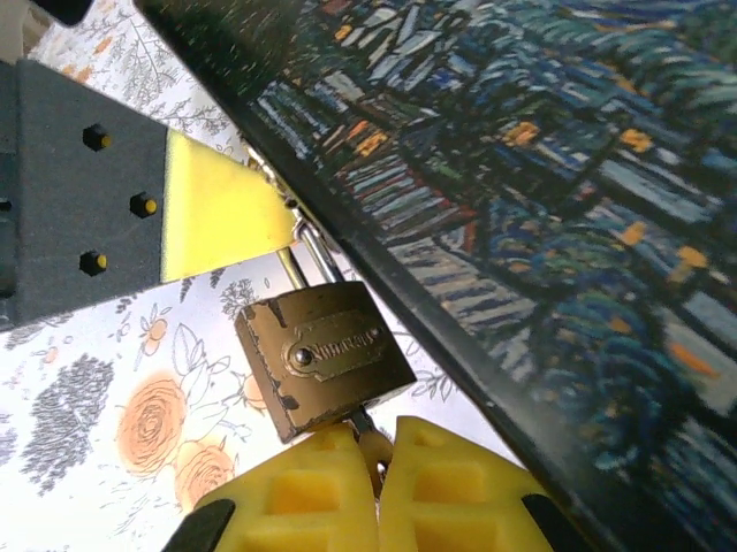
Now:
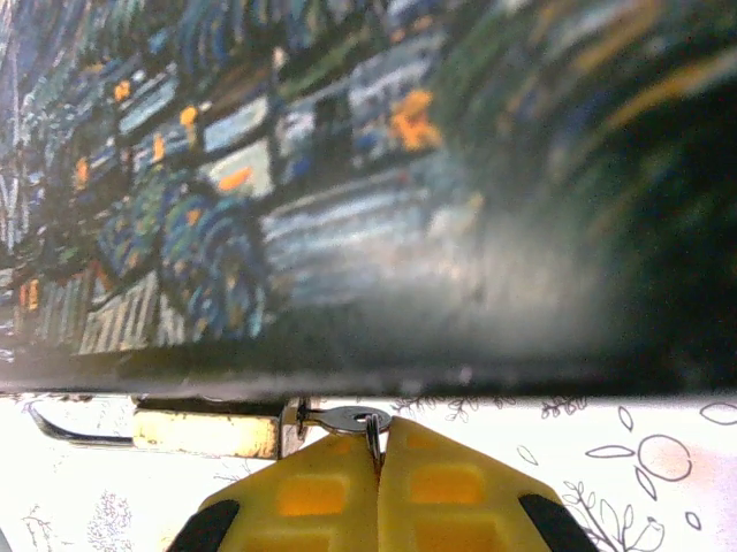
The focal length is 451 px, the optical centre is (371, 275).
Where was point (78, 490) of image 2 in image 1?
[41, 361]
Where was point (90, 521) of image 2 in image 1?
[46, 390]
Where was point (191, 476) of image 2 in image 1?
[213, 335]
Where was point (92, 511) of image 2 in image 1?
[53, 381]
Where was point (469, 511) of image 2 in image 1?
on the gripper
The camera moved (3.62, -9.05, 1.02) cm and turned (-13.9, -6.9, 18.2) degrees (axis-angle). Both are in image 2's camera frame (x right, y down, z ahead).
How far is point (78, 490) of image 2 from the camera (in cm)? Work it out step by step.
In image 1: (41, 361)
Lens distortion: small
With the camera's turn undone = (41, 361) rotated by (13.9, 6.9, -18.2) degrees = (149, 330)
Shift in y = 330 - 490 = -160 px
Pixels from centre = 330 - 275 = 55 px
Depth = (focal length × move down - pixels from centre × move ahead) / shift = (451 × (-9.05) - 55 × 1.02) / (-160) = (-4081.55 - 56.1) / (-160) = -4137.65 / (-160) = 25.9 cm
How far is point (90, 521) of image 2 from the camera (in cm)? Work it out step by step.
In image 1: (46, 390)
Lens distortion: small
With the camera's turn undone = (46, 390) rotated by (13.9, 6.9, -18.2) degrees = (164, 352)
Shift in y = 352 - 521 = -169 px
Pixels from centre = 352 - 275 = 77 px
Depth = (focal length × move down - pixels from centre × move ahead) / shift = (451 × (-9.05) - 77 × 1.02) / (-169) = (-4081.55 - 78.54) / (-169) = -4160.09 / (-169) = 24.6 cm
